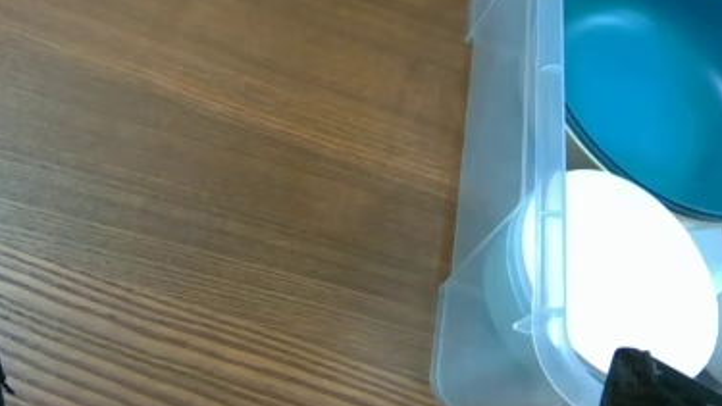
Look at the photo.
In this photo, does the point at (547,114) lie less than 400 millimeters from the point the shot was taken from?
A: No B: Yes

B

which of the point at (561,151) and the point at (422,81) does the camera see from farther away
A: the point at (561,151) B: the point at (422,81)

B

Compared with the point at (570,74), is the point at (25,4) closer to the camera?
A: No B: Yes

B

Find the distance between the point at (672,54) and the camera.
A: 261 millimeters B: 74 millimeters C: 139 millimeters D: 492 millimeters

D

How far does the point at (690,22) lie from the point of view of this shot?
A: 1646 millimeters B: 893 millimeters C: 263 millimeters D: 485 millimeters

D

